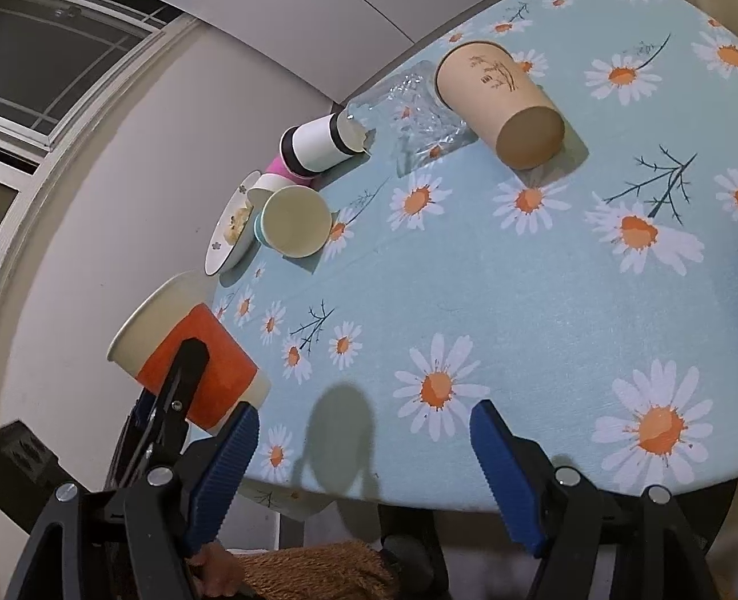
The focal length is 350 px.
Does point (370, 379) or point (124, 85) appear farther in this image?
point (124, 85)

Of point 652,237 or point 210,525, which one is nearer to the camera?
point 210,525

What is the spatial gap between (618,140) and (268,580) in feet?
1.780

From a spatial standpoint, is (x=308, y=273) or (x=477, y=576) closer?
(x=308, y=273)

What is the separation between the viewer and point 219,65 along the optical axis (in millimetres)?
1112

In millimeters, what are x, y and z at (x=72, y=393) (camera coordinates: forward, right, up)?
(543, -646, -193)

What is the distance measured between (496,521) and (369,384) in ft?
1.506

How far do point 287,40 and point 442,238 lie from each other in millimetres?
1527

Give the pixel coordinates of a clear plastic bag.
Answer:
[417,116]

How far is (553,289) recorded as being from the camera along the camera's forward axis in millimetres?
173

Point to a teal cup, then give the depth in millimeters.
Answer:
(291, 219), 347 millimeters

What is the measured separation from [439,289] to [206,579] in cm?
24.6

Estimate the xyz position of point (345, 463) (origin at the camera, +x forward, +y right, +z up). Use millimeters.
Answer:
(238, -17, -119)

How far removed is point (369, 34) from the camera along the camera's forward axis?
47.42 inches

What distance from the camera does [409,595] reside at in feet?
1.469

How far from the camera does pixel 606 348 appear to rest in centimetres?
14.0

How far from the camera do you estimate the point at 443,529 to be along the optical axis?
549 mm

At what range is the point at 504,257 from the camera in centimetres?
20.3

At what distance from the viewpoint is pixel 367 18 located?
112.9 cm
